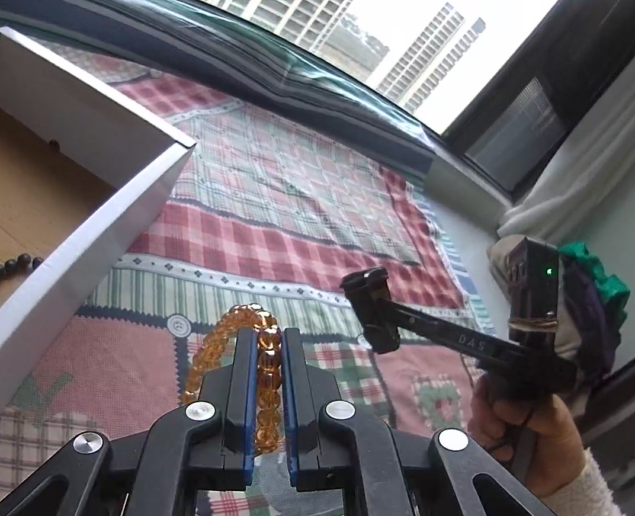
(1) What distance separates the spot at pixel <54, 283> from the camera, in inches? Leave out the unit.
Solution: 6.6
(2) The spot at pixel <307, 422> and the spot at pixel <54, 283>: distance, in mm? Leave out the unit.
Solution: 175
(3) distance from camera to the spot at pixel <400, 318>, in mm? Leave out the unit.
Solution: 300
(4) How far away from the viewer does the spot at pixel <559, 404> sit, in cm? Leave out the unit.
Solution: 22.5
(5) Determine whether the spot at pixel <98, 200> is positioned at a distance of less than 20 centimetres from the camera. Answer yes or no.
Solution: no
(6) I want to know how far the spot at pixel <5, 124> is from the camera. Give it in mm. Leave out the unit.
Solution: 294
